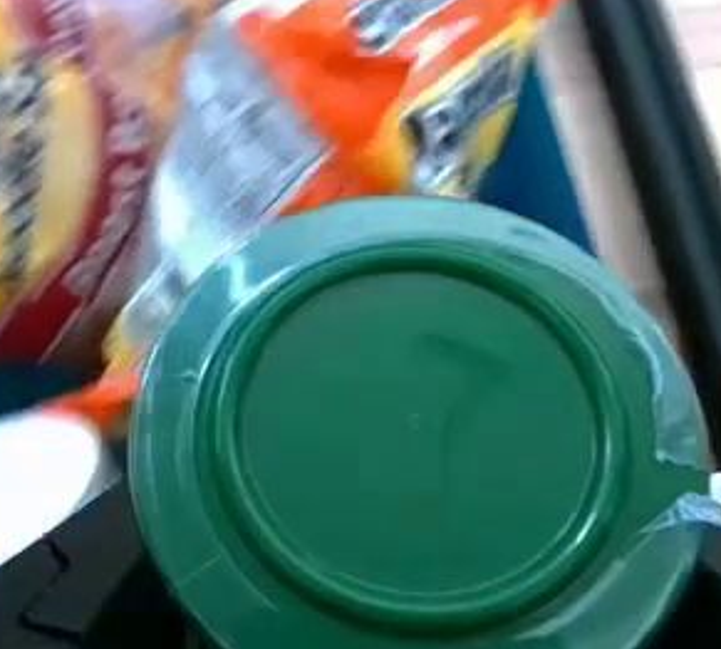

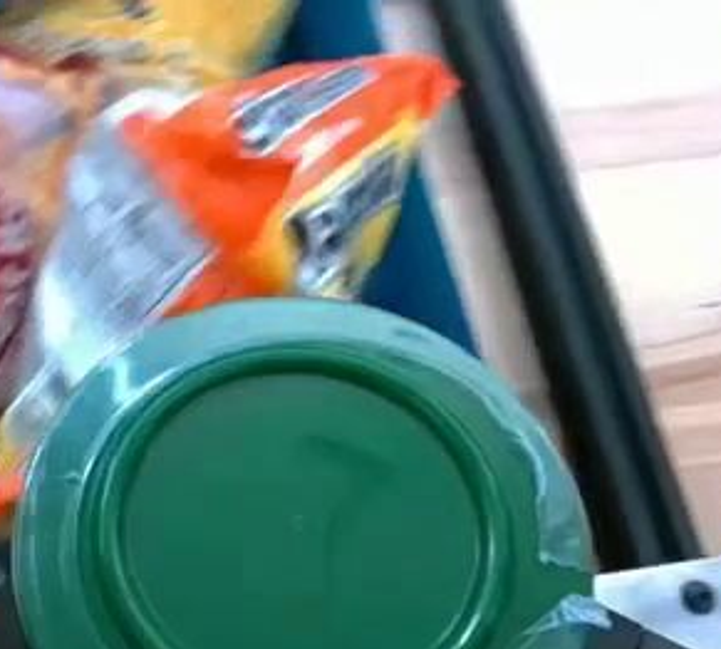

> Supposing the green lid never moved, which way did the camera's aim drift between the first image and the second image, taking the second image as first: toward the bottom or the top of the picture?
The bottom
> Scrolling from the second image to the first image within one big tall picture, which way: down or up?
Down
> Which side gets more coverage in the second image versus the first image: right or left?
Right
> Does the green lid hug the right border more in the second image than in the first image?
No
